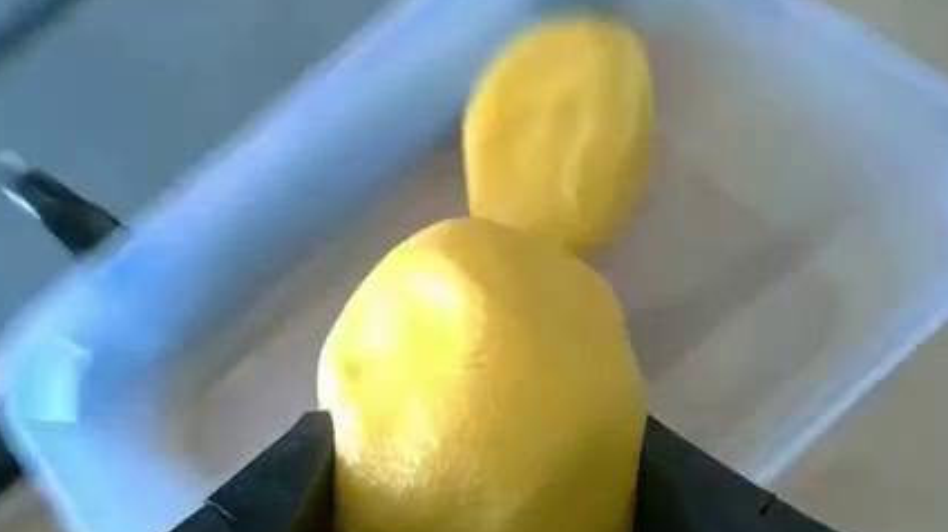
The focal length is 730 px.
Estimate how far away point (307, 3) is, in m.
1.368
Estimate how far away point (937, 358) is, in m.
0.181
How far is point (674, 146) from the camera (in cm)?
21.1
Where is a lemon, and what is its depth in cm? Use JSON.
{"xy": [486, 452], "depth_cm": 8.1}
